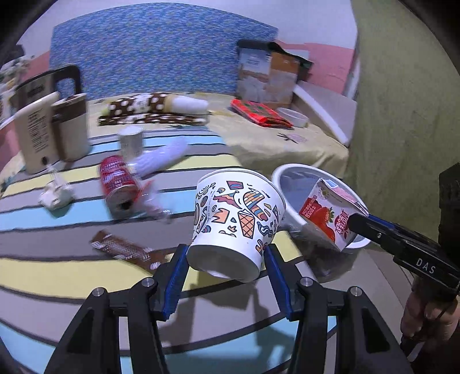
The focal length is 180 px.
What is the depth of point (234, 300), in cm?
15.4
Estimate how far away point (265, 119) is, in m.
0.825
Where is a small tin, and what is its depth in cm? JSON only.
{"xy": [131, 141], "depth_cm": 26.2}
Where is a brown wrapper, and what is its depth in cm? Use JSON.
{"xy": [126, 250], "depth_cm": 15.9}
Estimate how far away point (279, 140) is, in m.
0.733
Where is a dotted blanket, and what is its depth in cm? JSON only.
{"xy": [143, 110], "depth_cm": 63.0}
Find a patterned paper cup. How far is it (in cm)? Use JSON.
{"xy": [238, 221], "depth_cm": 10.8}
